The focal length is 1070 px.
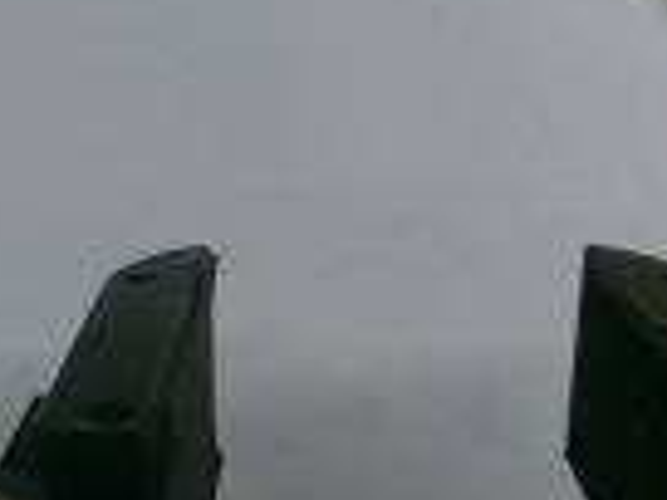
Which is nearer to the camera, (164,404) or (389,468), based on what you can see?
(164,404)

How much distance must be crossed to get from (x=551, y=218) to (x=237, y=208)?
0.047 metres

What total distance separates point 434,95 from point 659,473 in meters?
0.099

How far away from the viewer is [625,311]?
0.302 ft

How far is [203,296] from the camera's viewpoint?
9.6 cm

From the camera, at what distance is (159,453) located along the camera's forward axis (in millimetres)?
74

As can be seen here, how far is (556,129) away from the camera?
17.3 centimetres

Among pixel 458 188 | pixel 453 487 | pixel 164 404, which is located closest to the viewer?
pixel 164 404

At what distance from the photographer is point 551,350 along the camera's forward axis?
0.480ft

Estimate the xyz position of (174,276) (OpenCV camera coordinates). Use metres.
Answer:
(-0.015, 0.003, 0.096)

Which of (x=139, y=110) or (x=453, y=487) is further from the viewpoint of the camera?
(x=139, y=110)

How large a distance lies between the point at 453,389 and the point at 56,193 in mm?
62

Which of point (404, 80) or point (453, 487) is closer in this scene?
point (453, 487)

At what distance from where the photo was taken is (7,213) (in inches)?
5.82

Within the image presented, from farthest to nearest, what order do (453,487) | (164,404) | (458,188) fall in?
1. (458,188)
2. (453,487)
3. (164,404)

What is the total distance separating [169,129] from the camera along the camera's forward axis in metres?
0.162

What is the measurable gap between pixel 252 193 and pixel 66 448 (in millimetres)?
87

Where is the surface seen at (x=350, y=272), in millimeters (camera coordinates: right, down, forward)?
(2, 3, 150)

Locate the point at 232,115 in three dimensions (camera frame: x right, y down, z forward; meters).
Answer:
(-0.016, -0.021, 0.165)

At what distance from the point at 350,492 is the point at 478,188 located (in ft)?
0.180

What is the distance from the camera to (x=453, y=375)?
0.142 meters

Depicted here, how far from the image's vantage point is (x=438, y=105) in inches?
6.80

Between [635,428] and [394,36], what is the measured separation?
0.106 m
